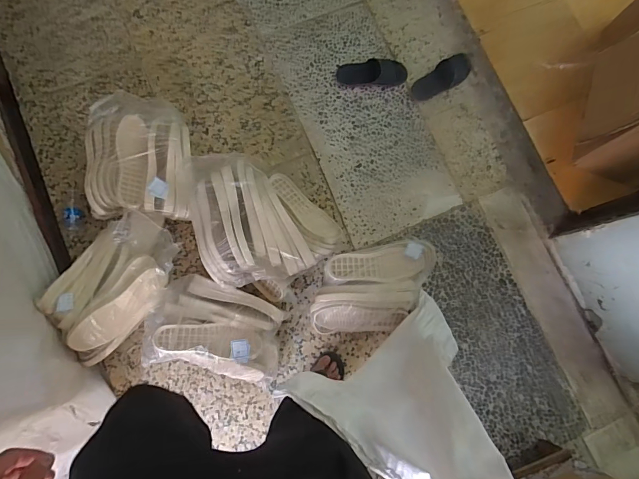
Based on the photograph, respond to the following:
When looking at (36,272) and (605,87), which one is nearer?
(36,272)

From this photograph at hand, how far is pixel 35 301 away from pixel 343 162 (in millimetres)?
943

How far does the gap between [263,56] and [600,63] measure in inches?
41.99

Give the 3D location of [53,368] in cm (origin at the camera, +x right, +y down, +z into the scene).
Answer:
(-64.9, 31.6, 93.8)

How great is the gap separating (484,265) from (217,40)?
1194mm

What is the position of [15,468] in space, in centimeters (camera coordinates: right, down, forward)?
(-32.1, 24.2, 40.6)

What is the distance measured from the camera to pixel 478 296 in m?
1.245

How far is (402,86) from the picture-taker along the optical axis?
52.23 inches

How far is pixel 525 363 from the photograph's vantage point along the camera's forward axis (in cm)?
122.5

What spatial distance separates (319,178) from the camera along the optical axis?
127.8 centimetres

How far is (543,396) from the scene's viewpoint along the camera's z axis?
121.9 centimetres

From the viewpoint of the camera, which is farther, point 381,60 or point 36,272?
point 381,60

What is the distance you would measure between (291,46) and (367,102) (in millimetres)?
334

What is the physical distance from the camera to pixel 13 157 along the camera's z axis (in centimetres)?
114.5

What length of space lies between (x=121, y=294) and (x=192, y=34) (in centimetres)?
91.6

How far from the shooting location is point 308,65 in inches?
52.45

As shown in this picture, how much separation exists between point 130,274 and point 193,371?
0.352m

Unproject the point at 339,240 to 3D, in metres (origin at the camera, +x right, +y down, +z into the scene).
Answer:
(0.065, 0.003, 1.217)

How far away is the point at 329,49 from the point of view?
1344 mm

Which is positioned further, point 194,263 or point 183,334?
point 194,263

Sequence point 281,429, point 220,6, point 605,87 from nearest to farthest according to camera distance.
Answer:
point 281,429 < point 605,87 < point 220,6

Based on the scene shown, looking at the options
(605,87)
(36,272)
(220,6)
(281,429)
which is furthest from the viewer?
(220,6)

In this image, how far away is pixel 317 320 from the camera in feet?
3.670
